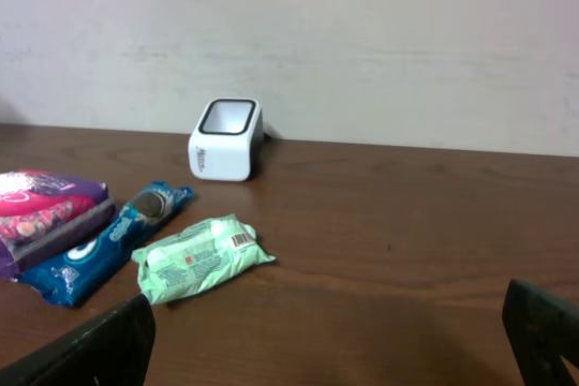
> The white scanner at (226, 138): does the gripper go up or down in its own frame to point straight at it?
down
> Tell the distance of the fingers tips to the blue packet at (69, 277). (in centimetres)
about 30.5 cm
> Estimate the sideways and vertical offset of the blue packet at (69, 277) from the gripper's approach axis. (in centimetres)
left by 22.1 cm / down by 12.3 cm
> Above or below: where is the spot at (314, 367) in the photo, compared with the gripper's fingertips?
below
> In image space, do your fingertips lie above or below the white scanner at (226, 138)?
below
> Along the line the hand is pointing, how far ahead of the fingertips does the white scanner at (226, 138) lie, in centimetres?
about 38.6 cm
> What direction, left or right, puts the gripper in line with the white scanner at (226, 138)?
left
